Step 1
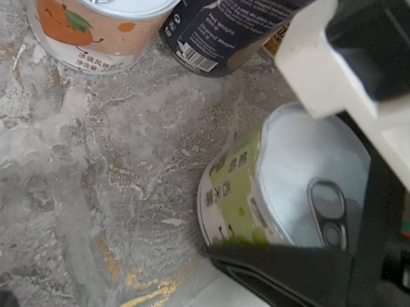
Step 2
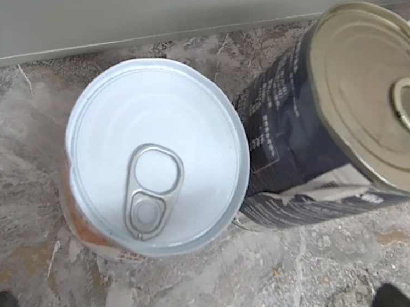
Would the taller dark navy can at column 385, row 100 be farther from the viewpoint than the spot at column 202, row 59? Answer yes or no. no
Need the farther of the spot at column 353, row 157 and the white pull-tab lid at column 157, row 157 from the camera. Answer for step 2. Given the spot at column 353, row 157 and the white pull-tab lid at column 157, row 157, the farther one from the lens is the white pull-tab lid at column 157, row 157.
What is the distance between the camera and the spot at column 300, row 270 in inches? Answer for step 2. The depth of the spot at column 300, row 270 is 8.9 in.
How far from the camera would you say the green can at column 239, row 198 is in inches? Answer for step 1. The green can at column 239, row 198 lies at roughly 6.9 in from the camera.
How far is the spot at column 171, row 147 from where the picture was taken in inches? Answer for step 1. Looking through the camera, the spot at column 171, row 147 is about 8.7 in away.
